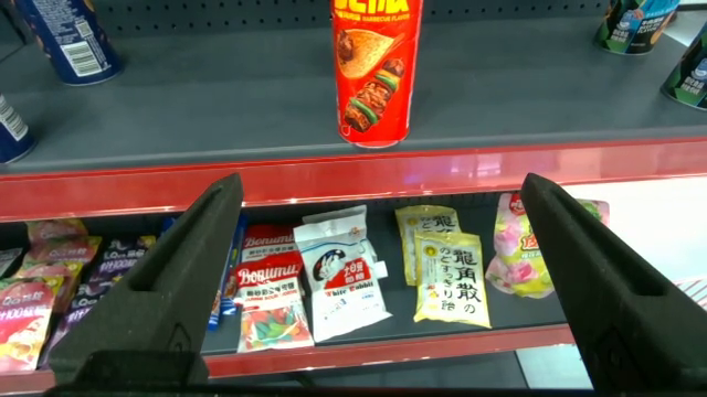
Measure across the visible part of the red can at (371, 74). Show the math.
Physical size ≈ 6.0 cm
Edges: (336, 74), (414, 74)
Size in pixels = 414 - 336 = 78 px
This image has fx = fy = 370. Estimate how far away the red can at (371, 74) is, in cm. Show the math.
Depth = focal length · physical size / size in pixels = 370 · 6.0 / 78 = 28.5 cm
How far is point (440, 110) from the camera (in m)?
0.363
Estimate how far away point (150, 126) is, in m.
0.359
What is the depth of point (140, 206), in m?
0.318
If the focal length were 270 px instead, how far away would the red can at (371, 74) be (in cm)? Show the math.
Depth = focal length · physical size / size in pixels = 270 · 6.0 / 78 = 20.8 cm
